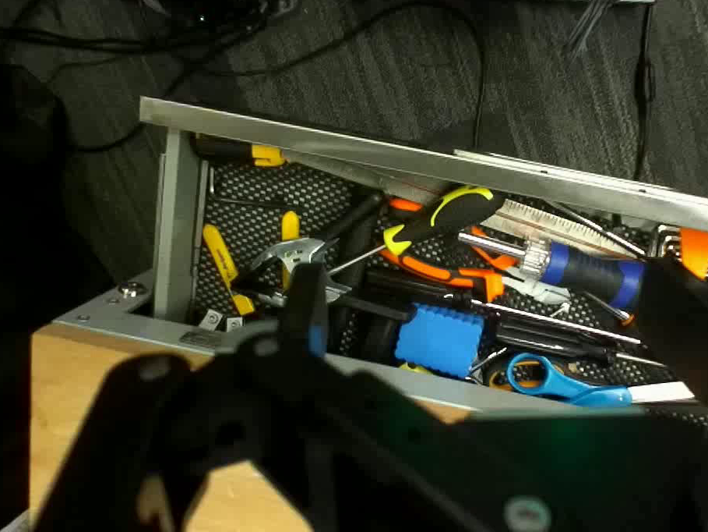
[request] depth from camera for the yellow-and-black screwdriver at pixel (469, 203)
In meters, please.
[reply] Looks like 0.417 m.
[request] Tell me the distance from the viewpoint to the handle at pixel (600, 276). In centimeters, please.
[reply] It's about 45.0 cm away.
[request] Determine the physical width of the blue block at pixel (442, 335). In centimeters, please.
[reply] My estimate is 6.6 cm.
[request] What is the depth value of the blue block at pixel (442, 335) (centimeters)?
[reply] Somewhere near 47.0 cm.
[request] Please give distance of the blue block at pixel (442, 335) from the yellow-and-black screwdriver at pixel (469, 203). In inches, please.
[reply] Approximately 4.6 in.
